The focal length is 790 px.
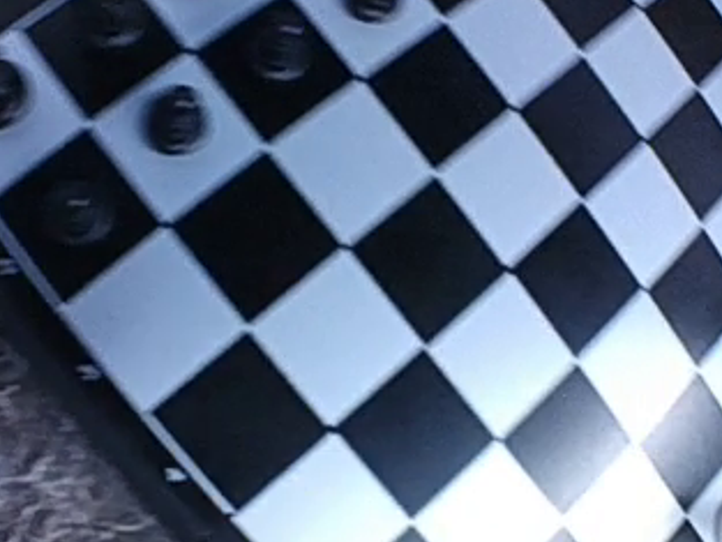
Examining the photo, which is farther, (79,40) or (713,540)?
(713,540)

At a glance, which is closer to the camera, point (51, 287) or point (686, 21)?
point (51, 287)

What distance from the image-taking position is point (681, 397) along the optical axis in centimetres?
22.2

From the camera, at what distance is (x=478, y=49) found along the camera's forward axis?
214mm

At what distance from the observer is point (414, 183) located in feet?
0.670

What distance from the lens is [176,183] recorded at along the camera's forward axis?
0.187 metres

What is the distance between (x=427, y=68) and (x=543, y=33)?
1.57 inches

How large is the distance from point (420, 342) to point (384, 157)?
48mm

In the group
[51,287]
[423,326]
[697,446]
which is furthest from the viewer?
[697,446]

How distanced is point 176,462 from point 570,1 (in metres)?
0.172

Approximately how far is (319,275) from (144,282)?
0.140 feet

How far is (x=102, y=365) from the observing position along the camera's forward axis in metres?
0.178

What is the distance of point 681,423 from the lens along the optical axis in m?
0.221

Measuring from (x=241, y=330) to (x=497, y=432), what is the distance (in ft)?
0.237

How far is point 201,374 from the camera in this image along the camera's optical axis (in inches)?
7.26

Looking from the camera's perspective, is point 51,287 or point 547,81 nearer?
point 51,287

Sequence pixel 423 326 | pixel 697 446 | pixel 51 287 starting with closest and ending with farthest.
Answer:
1. pixel 51 287
2. pixel 423 326
3. pixel 697 446

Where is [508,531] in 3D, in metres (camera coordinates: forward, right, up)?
(0.202, 0.039, -0.070)

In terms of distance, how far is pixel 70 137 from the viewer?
0.181 meters

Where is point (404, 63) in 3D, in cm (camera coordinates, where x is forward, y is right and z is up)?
(20.7, 1.2, 5.5)

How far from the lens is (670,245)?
8.88 inches

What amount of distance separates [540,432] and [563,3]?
12.6 cm

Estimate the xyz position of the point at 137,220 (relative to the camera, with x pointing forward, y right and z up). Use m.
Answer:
(0.184, -0.053, 0.012)
